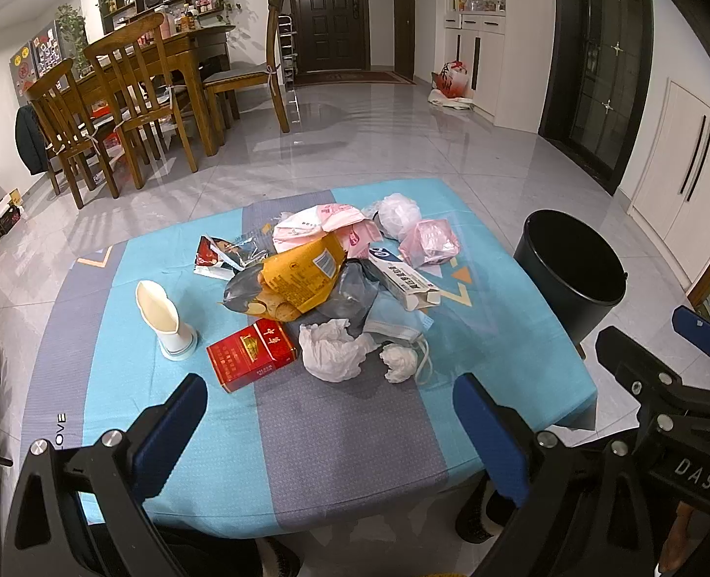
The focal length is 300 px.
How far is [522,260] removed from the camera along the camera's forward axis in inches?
16.52

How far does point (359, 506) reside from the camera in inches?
8.46

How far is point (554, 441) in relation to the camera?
0.066m

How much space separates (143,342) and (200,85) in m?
1.508

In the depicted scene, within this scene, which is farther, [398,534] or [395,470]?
[398,534]

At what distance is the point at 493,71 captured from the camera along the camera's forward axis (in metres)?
1.655

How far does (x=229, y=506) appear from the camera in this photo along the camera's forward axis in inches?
8.01

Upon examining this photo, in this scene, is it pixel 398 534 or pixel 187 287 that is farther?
pixel 398 534

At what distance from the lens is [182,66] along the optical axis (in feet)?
3.291

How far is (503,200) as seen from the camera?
114.0 centimetres

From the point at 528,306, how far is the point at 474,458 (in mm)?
221

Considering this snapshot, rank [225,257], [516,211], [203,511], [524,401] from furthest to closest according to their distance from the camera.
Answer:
[516,211] > [225,257] > [524,401] > [203,511]

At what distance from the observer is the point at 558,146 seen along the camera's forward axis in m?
1.766

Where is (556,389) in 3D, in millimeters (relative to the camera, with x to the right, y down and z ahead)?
(239, 116, 280)

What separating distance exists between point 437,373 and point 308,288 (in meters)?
0.162

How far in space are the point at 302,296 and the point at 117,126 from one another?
5.041ft

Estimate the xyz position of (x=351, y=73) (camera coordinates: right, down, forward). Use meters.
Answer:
(0.018, -2.875, 3.277)
